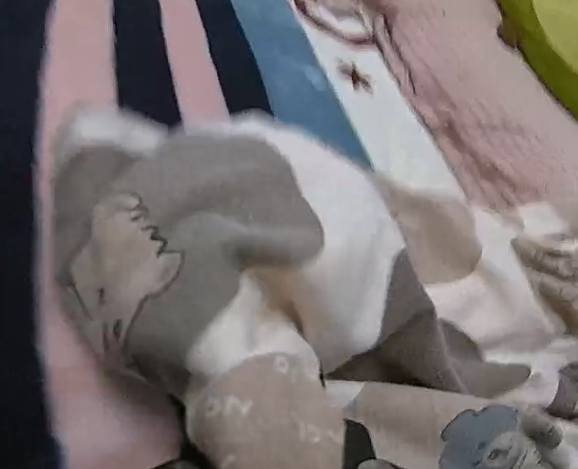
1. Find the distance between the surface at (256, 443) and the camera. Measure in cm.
7.7
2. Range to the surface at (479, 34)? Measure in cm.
43.7
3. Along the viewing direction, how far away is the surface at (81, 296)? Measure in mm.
112
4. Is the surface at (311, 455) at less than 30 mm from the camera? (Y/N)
N.
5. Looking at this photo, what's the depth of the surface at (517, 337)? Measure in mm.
192
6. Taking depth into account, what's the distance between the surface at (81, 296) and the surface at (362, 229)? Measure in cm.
7.5
